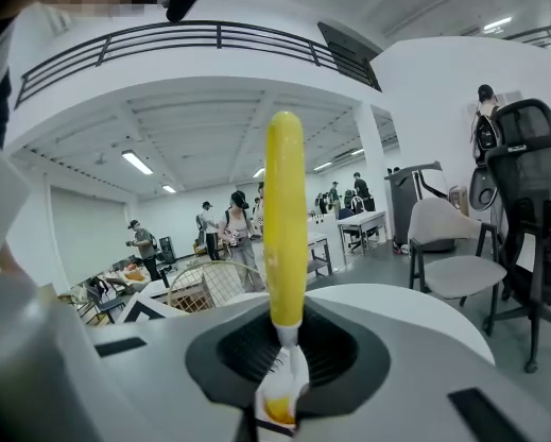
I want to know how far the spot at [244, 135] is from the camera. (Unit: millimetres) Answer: About 3233 mm
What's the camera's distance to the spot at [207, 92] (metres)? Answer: About 1.774 m
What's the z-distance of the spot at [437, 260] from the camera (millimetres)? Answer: About 667 mm
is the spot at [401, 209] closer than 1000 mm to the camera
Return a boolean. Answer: False
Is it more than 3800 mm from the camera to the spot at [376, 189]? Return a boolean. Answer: False
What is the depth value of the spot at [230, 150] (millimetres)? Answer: About 3834 mm
